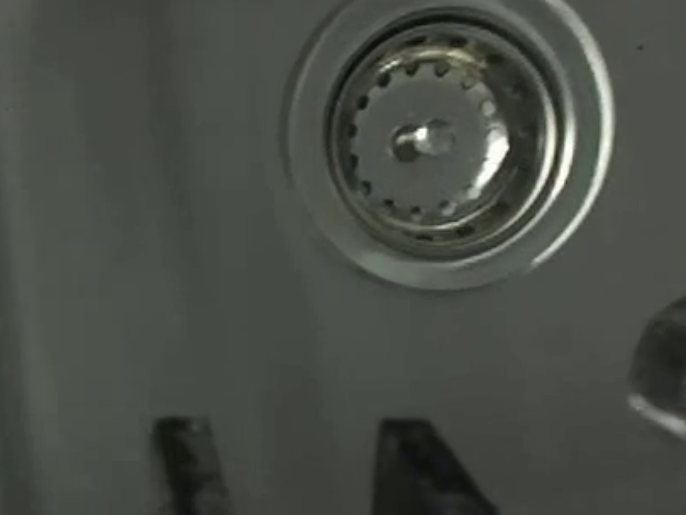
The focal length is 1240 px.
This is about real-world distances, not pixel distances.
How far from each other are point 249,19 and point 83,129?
0.230ft

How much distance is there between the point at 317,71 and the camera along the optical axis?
1.507 ft

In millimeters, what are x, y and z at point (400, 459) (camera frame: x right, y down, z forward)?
(7, 27, 170)

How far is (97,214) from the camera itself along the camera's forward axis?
0.43 meters

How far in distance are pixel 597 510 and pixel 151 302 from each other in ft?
0.60

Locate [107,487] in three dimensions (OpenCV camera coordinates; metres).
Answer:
(-0.084, 0.083, 0.441)

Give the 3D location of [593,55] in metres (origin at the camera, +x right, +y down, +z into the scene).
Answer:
(0.086, -0.072, 0.483)

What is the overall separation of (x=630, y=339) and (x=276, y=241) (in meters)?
0.14

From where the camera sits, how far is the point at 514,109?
19.18 inches

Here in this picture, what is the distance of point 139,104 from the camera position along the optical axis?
43.6cm

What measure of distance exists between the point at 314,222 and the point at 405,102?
0.06m

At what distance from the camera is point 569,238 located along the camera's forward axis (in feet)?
1.60

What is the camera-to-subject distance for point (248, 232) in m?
0.46

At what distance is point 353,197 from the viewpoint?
1.544ft

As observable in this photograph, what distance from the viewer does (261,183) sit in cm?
45.5

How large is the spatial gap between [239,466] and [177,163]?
11.3 centimetres

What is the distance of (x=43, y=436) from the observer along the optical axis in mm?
431
